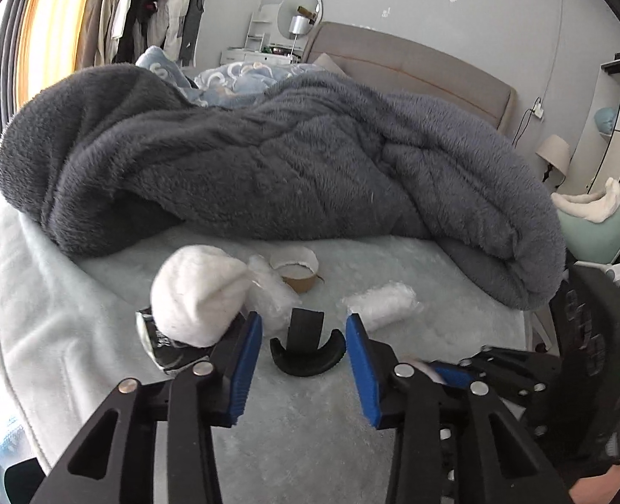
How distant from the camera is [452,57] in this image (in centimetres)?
124.2

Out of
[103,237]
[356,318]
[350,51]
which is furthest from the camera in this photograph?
[350,51]

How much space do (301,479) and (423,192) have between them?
342mm

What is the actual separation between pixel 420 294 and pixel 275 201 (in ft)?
0.59

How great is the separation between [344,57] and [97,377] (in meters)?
2.06

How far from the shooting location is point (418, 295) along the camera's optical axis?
0.27m

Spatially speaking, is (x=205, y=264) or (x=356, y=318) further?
(x=205, y=264)

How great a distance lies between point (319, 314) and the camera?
6.30 inches

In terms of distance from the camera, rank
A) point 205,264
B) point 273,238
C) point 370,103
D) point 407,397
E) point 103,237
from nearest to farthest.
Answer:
point 407,397 → point 205,264 → point 103,237 → point 273,238 → point 370,103

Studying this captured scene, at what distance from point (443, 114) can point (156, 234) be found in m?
0.40

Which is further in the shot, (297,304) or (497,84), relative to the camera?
(497,84)

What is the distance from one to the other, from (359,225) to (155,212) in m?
0.23

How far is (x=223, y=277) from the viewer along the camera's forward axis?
0.15 meters

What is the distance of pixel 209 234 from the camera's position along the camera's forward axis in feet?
0.87

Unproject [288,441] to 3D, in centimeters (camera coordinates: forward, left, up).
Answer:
(12.5, 1.2, -11.2)

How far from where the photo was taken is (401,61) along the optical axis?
137.1 cm

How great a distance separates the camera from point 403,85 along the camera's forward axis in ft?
4.61

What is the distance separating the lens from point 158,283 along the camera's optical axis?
0.14m

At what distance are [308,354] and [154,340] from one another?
0.337 feet

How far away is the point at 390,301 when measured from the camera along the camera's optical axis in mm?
203

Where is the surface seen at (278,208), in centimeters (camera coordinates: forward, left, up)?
(25.3, 3.1, 4.3)

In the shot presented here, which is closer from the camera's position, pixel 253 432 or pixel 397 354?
pixel 253 432

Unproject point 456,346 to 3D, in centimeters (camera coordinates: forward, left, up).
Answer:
(21.8, -14.5, -9.3)
